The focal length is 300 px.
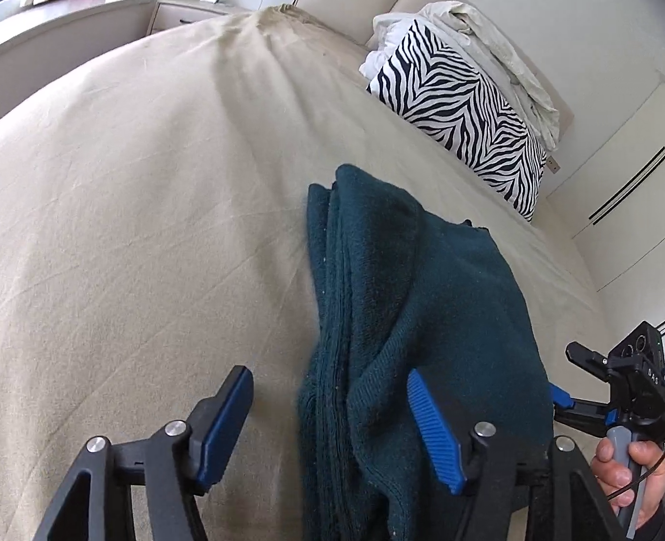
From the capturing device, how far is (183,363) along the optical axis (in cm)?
11.1

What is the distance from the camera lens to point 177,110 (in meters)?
0.200

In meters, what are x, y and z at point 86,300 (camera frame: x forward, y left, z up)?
(0.099, 0.110, -0.011)

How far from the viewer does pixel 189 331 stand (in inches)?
4.76

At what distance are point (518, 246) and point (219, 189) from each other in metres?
0.539

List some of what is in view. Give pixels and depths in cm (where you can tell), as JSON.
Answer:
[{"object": "nightstand", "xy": [184, 12]}, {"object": "zebra-print pillow", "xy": [470, 116], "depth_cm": 60.4}, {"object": "wardrobe wall", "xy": [644, 189]}, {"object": "dark teal knit garment", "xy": [402, 334], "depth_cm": 15.2}, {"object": "beige bed sheet", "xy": [112, 247], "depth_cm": 11.9}]

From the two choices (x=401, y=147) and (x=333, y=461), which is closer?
(x=333, y=461)

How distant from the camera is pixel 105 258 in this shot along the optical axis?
0.374 ft

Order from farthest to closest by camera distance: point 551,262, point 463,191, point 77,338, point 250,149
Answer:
point 551,262 > point 463,191 > point 250,149 > point 77,338

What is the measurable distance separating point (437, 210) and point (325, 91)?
10.19 inches

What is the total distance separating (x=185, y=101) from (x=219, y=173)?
10.5 cm

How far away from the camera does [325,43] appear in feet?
2.546

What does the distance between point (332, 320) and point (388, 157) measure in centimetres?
28.4

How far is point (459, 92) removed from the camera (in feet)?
1.896

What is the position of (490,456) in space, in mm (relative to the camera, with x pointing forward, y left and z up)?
(57, -41, -47)

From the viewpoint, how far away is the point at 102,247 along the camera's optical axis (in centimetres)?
11.6

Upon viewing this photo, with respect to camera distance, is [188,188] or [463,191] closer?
[188,188]

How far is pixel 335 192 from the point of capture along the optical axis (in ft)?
0.726
